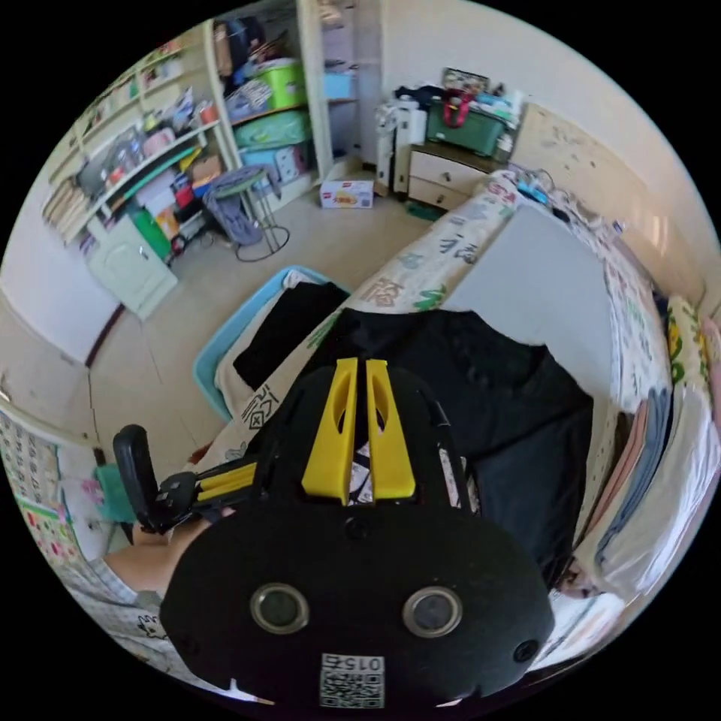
Roughly how far is point [533, 470] from point [458, 425] in the actual scene? [inches] Leave out the unit.
9.4
depth from camera for point [444, 200]
[inches] Leave out the unit.
67.3
From the viewpoint of this shot, is point [458, 425] under 10 inches away? Reply YES or NO.
NO
Please give distance of point [492, 499] from point [499, 417]. [inches] Leave out the unit.
7.6
Depth-wise, point [533, 470] or point [186, 288]: which comes first?
point [533, 470]
